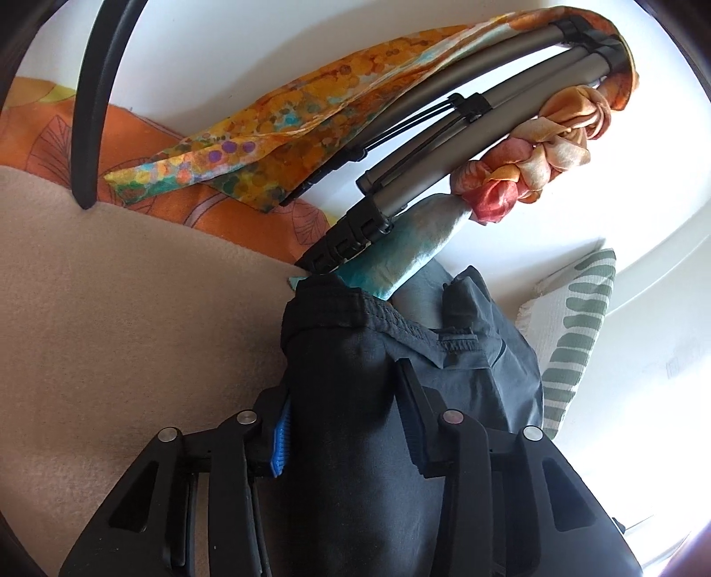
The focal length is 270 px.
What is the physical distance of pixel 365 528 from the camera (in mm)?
72

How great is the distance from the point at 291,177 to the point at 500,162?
0.13 meters

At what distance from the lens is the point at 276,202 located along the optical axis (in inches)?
7.18

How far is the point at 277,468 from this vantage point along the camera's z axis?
0.07 meters

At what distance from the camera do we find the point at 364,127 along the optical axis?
14.8cm

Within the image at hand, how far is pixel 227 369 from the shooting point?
111 mm

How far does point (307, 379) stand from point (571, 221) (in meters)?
0.50

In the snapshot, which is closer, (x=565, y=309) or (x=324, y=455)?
(x=324, y=455)

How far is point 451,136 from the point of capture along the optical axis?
125 millimetres

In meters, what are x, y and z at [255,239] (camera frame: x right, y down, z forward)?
(-0.062, -0.036, 0.166)

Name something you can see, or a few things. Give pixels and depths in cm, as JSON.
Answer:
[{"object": "beige blanket", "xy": [133, 311], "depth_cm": 8.6}, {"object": "patterned scarf", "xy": [289, 124], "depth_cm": 13.7}, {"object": "striped cushion", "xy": [573, 324], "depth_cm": 46.0}, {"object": "braided cloth", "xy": [533, 164], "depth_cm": 10.5}, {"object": "dark pants", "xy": [356, 400], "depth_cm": 9.6}]

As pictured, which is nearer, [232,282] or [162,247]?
[162,247]

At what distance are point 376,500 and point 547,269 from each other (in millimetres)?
628

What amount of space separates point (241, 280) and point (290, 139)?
8.6cm

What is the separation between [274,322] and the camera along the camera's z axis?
0.476 feet

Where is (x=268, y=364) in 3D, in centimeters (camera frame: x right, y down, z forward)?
(-4.2, 3.5, 13.0)

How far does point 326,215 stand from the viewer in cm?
25.3

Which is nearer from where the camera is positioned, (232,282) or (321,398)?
(321,398)
